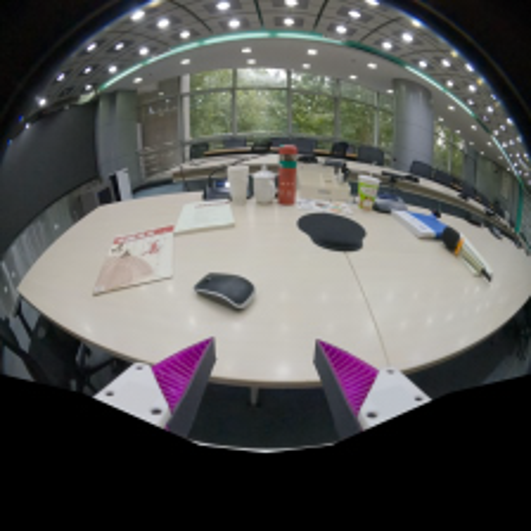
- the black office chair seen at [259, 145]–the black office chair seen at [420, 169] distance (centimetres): 295
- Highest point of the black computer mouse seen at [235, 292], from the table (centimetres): 2
